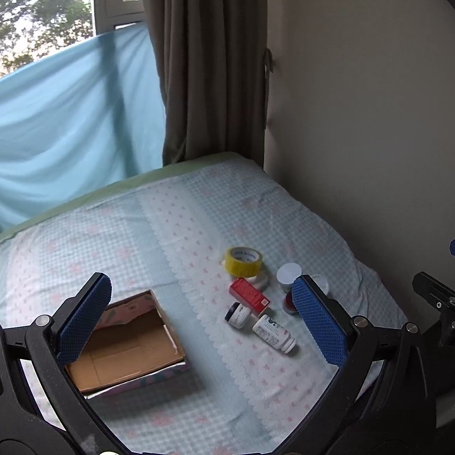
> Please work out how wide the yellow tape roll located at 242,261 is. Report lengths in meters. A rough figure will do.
Roughly 0.09 m.
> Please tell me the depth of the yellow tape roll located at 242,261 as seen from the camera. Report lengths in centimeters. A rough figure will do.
51 cm or so.
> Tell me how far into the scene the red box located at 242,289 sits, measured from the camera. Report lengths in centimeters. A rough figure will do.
I'd estimate 49 cm.
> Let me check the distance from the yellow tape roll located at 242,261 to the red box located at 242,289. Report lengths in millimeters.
70 mm
